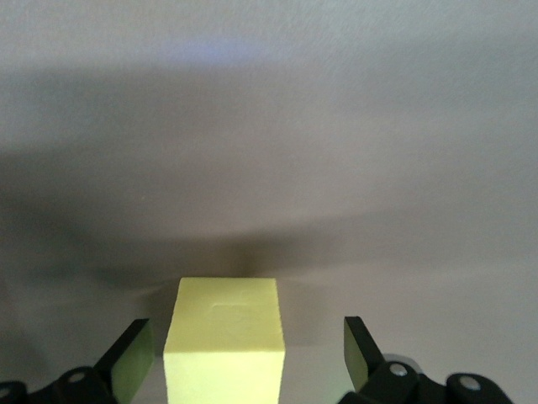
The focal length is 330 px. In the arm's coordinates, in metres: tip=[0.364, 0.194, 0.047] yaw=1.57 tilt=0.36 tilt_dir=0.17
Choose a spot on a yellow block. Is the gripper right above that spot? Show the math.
Yellow block: at (224, 341)
Spot straight below the gripper: (248, 257)
Offset right in the picture: about -0.014 m
Offset up in the picture: about -0.016 m
Picture right, in the arm's axes = (cos(yaw), sin(yaw)) = (cos(1.57), sin(1.57)) = (0.001, 1.000)
Picture up, in the arm's axes = (-sin(yaw), cos(yaw)) = (-1.000, 0.001)
Move = offset right * picture right + offset up * picture up = -0.014 * (0.001, 1.000) + (-0.016) * (-1.000, 0.001) = (0.016, -0.014) m
New position = tip + move = (0.364, 0.194) + (0.016, -0.014) = (0.380, 0.180) m
Length of the move = sqrt(0.016^2 + (-0.014)^2) = 0.021 m
Lined up (within 0.02 m)? 0.021 >= 0.02, so no
